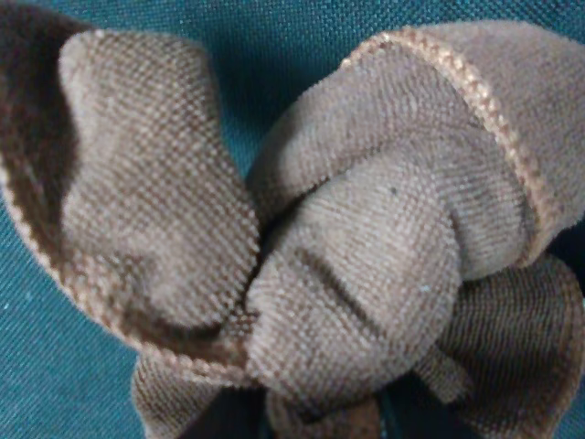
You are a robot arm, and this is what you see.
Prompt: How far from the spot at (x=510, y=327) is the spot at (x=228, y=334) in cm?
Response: 5.8 cm

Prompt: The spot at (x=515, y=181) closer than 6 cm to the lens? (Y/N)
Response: N

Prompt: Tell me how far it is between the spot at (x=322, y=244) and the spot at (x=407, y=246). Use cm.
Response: 1.2 cm

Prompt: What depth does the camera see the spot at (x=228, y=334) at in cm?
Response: 8.0 cm

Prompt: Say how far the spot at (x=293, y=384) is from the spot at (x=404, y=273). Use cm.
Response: 2.1 cm

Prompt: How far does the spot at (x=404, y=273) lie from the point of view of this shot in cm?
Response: 7.7 cm

